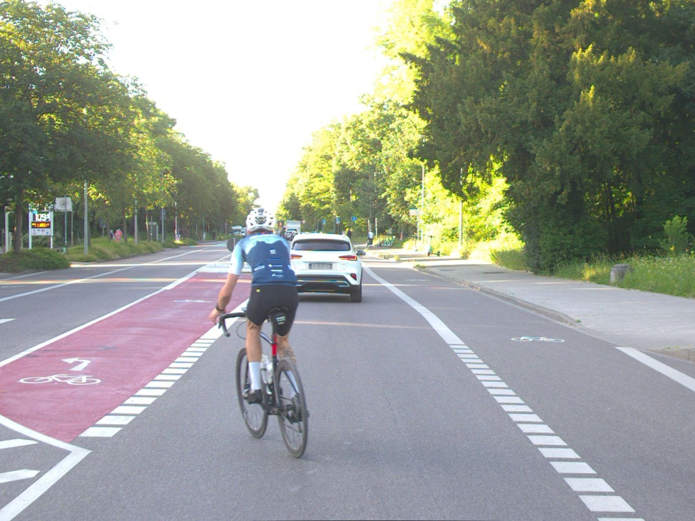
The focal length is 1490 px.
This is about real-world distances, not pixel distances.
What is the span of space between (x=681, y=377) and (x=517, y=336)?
6078 mm

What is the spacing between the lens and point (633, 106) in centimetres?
4552

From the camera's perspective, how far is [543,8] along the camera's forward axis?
4892 cm

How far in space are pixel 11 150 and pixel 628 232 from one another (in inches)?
949

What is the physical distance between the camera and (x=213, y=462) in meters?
9.95

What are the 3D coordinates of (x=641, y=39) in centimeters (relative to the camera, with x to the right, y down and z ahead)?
(930, -695, 4694)

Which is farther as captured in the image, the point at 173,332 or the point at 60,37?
the point at 60,37

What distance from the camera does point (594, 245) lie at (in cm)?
4682

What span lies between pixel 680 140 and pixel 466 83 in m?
8.81

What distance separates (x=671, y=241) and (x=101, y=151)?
82.4 ft

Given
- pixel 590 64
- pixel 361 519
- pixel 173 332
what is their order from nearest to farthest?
pixel 361 519
pixel 173 332
pixel 590 64

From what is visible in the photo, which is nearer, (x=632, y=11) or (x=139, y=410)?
(x=139, y=410)

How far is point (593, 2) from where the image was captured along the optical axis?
4717 cm

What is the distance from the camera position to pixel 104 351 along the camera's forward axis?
1820cm

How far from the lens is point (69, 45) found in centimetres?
6151

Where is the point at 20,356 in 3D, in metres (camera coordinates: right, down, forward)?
(-3.78, 1.10, 17.24)

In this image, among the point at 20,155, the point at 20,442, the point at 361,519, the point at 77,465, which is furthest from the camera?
the point at 20,155

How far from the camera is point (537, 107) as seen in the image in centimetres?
4427

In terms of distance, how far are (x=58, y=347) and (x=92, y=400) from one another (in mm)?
5368

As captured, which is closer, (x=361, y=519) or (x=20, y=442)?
(x=361, y=519)

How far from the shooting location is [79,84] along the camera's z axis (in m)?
60.0

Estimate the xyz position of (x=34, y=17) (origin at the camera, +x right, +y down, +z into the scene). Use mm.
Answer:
(-12476, -9639, 59393)

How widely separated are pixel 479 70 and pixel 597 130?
5019 millimetres
